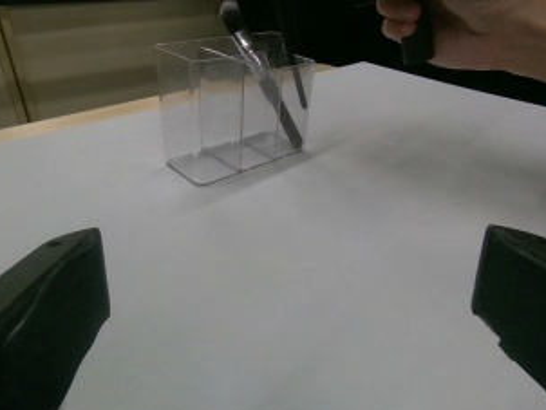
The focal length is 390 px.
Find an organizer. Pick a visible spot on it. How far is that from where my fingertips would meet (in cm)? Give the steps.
Where the fingertips would meet: at (285, 243), depth: about 11.4 cm
Organizer: at (210, 127), depth: about 30.0 cm
Forward = object depth - fingertip depth = 30.0 - 11.4 = 18.6 cm
Right of the fingertips: about -4.1 cm
Down from the fingertips: about -7.6 cm
Total distance = sqrt(forward^2 + right^2 + down^2) = sqrt(18.6^2 + (-4.1)^2 + (-7.6)^2) = 20.5 cm
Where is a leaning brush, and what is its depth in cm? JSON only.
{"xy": [266, 76], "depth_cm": 31.1}
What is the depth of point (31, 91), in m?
1.360
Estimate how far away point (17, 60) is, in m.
1.287
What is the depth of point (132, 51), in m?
1.533
